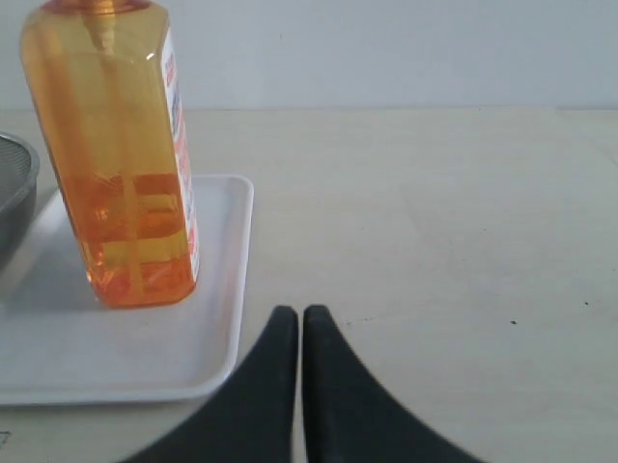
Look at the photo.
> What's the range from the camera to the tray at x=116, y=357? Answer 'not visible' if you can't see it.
32.4 centimetres
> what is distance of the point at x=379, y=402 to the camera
7.5 centimetres
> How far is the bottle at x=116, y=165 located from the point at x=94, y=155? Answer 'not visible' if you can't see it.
1.3 centimetres
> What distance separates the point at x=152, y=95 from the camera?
26.7 centimetres
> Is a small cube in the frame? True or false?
false
